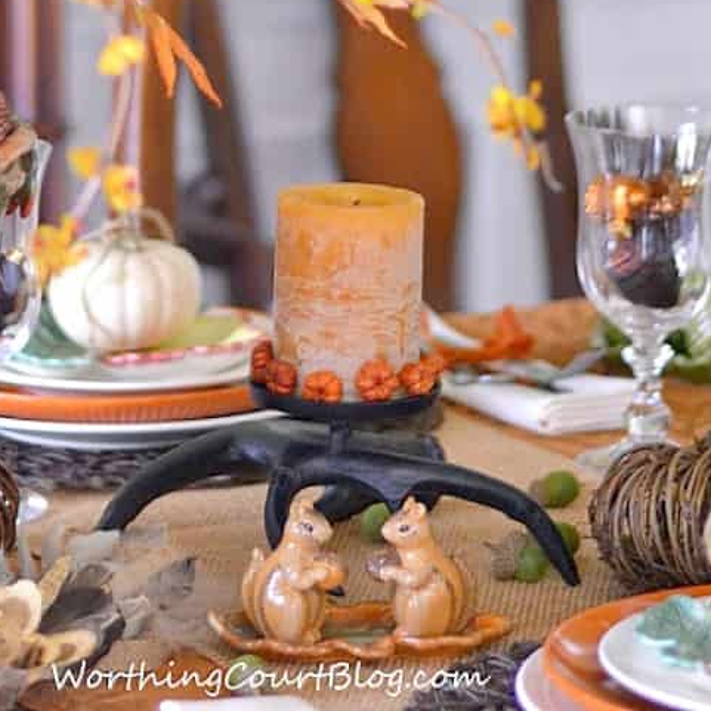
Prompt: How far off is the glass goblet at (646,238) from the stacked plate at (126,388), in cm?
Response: 29.7 centimetres.

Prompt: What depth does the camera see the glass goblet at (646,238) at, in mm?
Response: 1753 millimetres.

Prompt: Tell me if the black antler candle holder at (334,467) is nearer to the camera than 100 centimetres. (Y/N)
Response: N.

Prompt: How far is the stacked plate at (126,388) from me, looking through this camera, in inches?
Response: 70.2 inches.

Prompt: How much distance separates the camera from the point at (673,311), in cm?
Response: 177.3 centimetres.

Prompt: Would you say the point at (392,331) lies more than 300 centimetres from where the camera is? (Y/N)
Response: N.

